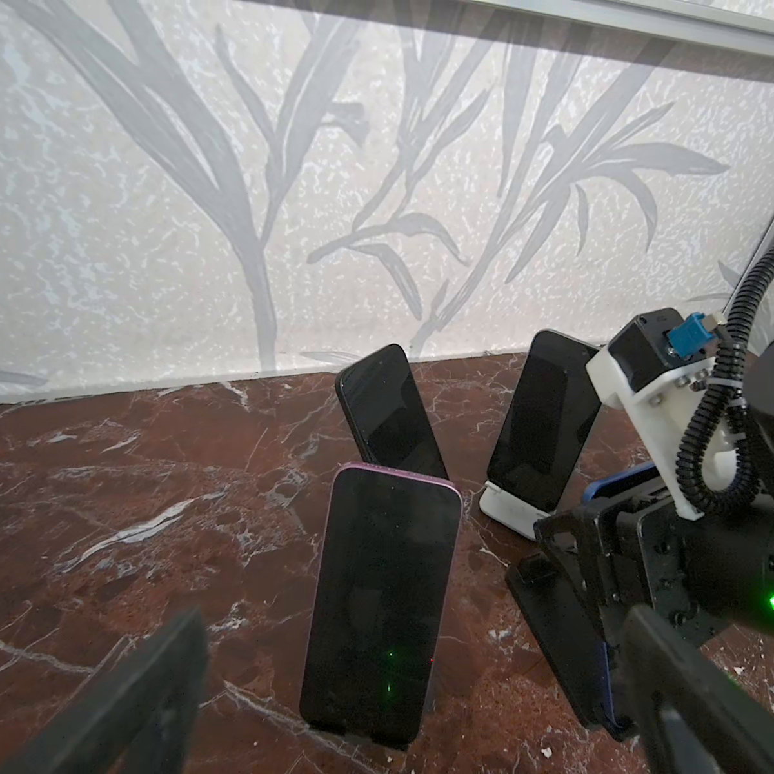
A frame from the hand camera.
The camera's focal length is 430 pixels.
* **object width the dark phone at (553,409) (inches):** 2.7
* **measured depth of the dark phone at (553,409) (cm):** 37.5
